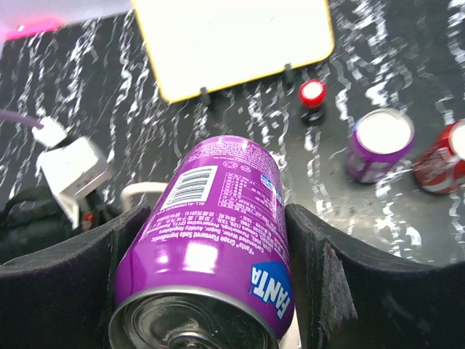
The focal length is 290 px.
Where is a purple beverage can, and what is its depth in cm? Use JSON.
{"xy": [202, 278], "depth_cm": 8.0}
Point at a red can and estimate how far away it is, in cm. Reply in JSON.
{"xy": [439, 169], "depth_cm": 32.2}
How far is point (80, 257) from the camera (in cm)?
7.9
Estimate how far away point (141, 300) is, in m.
0.08
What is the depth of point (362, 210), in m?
0.40
